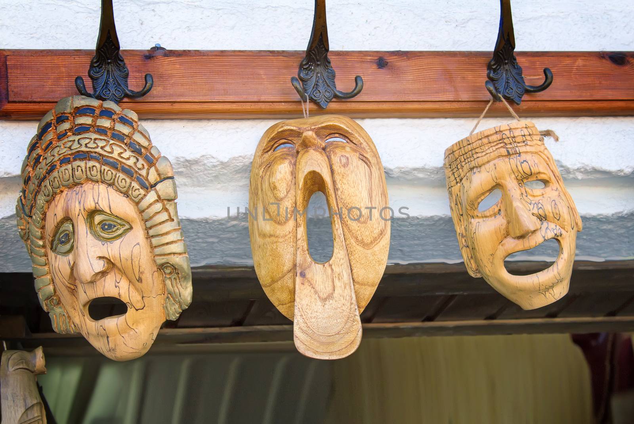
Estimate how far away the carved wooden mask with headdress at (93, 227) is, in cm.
259.1
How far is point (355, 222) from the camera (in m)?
2.62
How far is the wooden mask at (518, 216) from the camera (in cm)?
266.8
